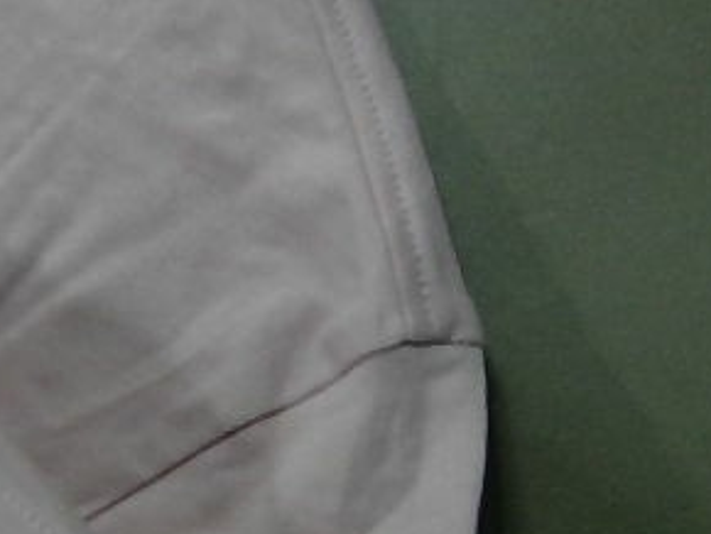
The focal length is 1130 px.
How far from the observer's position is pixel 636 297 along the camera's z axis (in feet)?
0.687

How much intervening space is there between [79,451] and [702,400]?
0.110 meters

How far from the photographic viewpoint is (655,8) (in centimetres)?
21.5

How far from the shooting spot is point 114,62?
21.2 centimetres

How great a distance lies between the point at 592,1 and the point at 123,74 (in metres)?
0.088

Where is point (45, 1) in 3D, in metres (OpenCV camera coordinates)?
(-0.060, -0.052, 0.213)

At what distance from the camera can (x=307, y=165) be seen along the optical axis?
0.208m

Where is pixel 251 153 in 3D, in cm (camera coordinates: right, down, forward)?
(-1.9, -2.1, 20.9)

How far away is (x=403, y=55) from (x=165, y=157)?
48mm

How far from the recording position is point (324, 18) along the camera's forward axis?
8.39 inches

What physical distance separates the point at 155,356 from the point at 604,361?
0.261ft

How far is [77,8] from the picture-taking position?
0.213 m

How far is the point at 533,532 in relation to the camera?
8.09 inches

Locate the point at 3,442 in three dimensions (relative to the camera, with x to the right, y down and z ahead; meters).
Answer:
(-0.063, 0.032, 0.199)

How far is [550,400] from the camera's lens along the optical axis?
208mm

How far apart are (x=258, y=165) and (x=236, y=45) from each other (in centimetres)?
2.4

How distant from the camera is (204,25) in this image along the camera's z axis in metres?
0.212

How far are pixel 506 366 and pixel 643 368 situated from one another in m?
0.023
